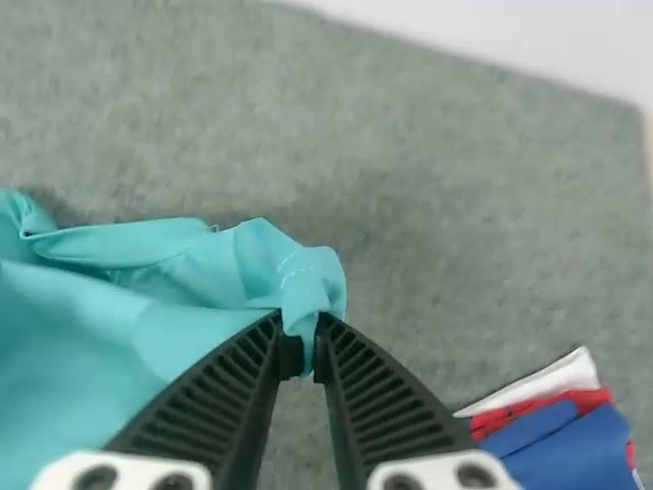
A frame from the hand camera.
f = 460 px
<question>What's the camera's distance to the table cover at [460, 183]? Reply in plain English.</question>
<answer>Relative to the camera, the table cover at [460, 183] sits at a depth of 417 millimetres.</answer>
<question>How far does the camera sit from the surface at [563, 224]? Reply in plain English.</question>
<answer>The distance between the lens and the surface at [563, 224] is 441 millimetres.</answer>
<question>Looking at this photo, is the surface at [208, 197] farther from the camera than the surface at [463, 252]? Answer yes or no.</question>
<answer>No</answer>
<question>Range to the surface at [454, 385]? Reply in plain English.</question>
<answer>From the viewpoint of this photo, the surface at [454, 385] is 368 millimetres away.</answer>
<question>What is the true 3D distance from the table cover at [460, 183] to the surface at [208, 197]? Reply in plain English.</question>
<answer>Going straight from the table cover at [460, 183] to the surface at [208, 197] covers 221 millimetres.</answer>
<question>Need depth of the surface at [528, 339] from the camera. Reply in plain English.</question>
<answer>The estimated depth of the surface at [528, 339] from the camera is 398 millimetres.</answer>
